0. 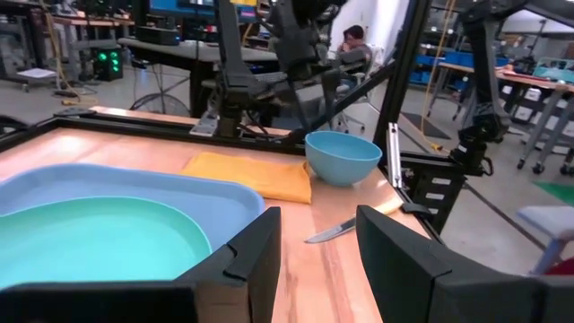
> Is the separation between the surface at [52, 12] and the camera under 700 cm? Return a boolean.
true
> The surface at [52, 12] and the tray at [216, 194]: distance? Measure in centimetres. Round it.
roughly 459 cm
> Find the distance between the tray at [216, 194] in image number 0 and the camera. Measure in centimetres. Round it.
roughly 46 cm
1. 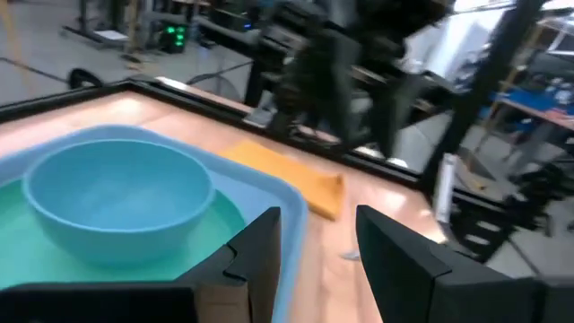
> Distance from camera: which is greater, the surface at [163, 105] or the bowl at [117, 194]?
the surface at [163, 105]
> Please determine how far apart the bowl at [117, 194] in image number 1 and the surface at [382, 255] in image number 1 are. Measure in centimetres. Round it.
roughly 31 cm
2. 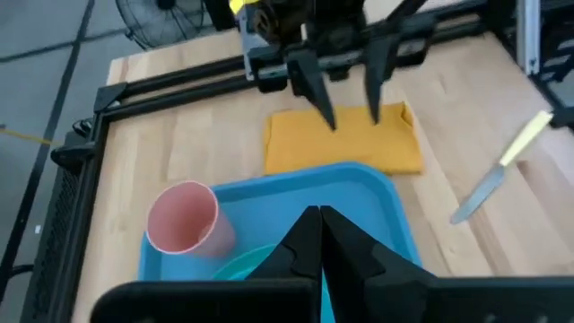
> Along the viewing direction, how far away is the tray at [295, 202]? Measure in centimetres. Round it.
roughly 41 cm
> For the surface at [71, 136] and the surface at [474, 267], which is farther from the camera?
the surface at [71, 136]
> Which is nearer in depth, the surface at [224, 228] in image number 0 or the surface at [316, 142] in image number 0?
the surface at [224, 228] in image number 0
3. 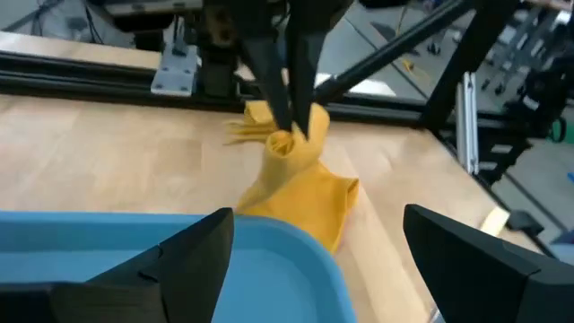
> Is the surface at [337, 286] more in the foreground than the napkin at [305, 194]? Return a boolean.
true
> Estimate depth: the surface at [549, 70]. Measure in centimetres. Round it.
roughly 52 cm
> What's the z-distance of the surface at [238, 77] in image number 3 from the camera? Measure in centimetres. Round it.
roughly 39 cm
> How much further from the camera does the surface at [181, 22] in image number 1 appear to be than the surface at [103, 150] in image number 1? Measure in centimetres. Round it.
roughly 417 cm
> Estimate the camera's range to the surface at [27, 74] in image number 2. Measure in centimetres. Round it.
roughly 200 cm
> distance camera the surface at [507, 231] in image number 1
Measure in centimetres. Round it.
roughly 66 cm
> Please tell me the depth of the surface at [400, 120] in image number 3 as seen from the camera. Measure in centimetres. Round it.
roughly 46 cm
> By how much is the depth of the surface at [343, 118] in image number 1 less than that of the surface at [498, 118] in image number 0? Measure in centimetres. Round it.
44 cm
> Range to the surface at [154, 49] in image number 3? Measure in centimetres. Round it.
roughly 46 cm
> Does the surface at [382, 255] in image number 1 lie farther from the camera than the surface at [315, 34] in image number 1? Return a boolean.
false
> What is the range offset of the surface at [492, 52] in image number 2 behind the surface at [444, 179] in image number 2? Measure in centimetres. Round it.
roughly 9 cm
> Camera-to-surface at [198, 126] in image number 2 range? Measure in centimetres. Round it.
roughly 50 cm
